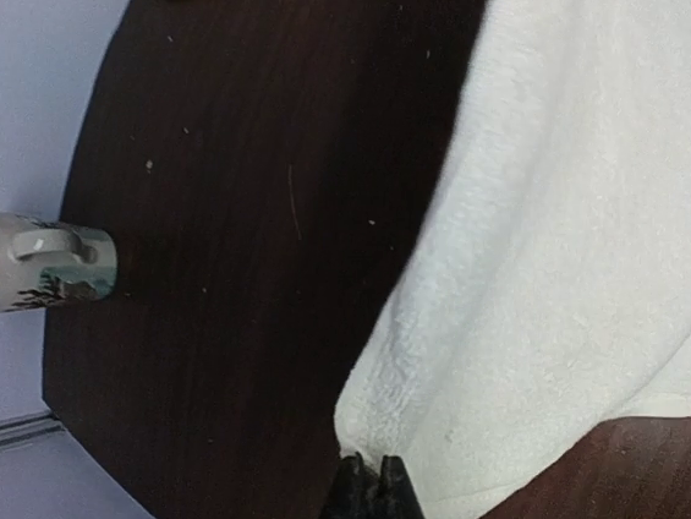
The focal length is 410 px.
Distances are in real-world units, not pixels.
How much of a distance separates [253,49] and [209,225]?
15.4 centimetres

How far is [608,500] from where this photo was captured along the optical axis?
19.3 centimetres

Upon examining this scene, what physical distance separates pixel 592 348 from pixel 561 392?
27 millimetres

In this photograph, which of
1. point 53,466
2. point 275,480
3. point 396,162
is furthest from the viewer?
point 53,466

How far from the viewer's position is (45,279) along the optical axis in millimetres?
297

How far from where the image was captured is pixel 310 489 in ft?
0.916

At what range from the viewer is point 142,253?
36.0 centimetres

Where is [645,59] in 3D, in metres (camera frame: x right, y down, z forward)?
(0.179, -0.122, 0.181)

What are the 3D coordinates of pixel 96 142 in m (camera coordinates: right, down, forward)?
(-0.293, -0.136, 0.409)

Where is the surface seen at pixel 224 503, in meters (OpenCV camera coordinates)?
(-0.112, 0.218, 0.316)

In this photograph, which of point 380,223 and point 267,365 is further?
point 267,365

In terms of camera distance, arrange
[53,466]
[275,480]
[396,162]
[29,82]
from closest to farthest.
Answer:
[396,162], [275,480], [29,82], [53,466]

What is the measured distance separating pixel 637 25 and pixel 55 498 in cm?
72.6

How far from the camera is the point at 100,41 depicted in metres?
0.407

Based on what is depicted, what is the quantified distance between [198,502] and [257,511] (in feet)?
0.241

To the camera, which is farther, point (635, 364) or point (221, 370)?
point (221, 370)

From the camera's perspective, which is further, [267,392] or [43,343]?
[43,343]

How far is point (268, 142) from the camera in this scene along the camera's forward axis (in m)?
0.302

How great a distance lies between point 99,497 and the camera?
404 mm

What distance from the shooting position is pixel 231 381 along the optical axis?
1.019 feet

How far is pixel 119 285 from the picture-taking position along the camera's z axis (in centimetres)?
37.5

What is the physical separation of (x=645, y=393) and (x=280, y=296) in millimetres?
250

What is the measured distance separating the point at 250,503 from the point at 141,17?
0.528m
